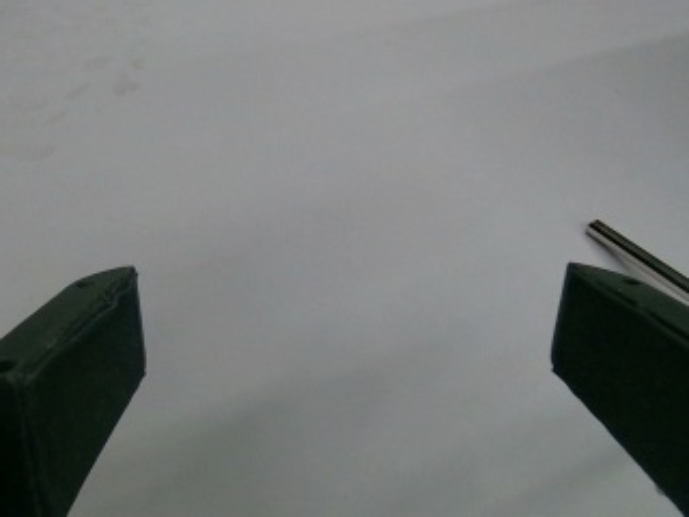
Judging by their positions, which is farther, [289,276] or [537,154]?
[537,154]

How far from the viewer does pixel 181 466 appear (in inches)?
4.72

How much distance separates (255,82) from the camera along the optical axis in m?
0.230

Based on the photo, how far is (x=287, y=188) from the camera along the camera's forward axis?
0.186 m

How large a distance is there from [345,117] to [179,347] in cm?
13.1

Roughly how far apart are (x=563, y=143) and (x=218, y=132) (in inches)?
6.06

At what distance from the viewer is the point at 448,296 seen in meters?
0.161

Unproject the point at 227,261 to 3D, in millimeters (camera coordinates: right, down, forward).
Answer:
(-42, 1, 162)

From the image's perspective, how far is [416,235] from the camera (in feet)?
0.580

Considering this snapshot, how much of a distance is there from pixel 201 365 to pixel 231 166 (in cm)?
8.9

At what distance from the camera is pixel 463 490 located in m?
0.124

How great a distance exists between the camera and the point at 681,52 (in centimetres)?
27.5

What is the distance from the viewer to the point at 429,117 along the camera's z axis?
0.729 feet

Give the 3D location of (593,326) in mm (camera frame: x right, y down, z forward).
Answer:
(45, 12, 89)

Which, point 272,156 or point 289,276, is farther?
point 272,156

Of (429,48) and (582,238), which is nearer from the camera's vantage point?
(582,238)

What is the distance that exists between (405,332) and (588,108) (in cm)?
16.1

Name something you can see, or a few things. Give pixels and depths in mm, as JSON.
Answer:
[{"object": "rod", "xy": [670, 278], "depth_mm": 171}]
